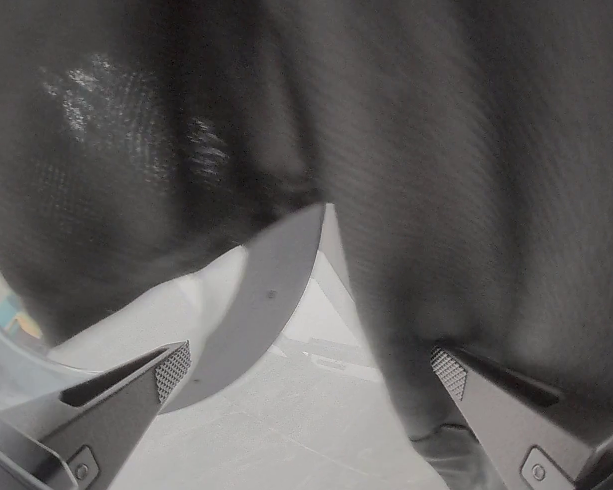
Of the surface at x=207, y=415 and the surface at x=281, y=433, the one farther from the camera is the surface at x=207, y=415.
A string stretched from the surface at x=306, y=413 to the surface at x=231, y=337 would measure 12.2 inches.
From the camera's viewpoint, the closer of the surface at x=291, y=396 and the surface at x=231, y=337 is the surface at x=231, y=337.
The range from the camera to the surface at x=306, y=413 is 17.4 inches.
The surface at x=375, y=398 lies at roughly 15.9 inches from the camera.
